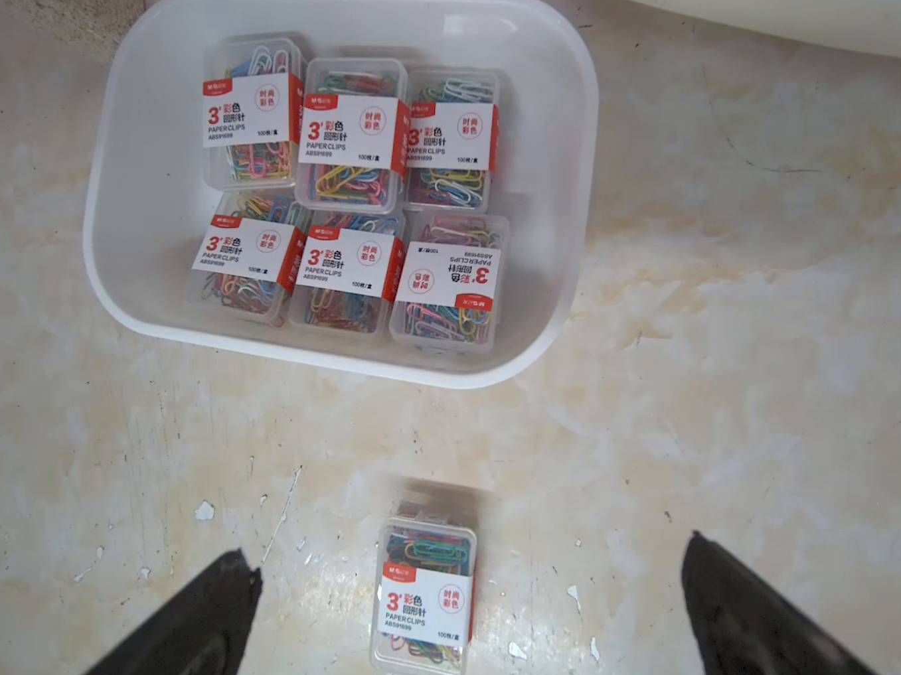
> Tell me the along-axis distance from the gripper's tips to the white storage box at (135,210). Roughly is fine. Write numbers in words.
eighteen centimetres
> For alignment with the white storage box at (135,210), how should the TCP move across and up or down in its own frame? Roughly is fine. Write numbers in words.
left by nineteen centimetres / up by three centimetres
